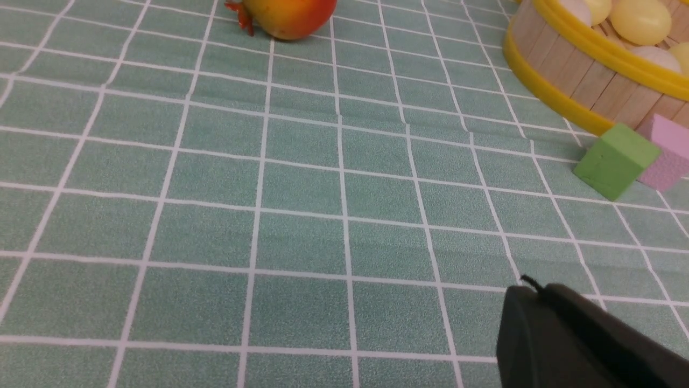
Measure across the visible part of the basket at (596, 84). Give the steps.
Actual size ≈ 14.8 cm
Edges: (511, 19), (652, 114)
Apparent size = √((652 - 511)² + (114 - 19)²) = 170 px
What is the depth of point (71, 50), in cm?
30.7
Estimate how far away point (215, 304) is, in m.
0.213
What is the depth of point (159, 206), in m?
0.242
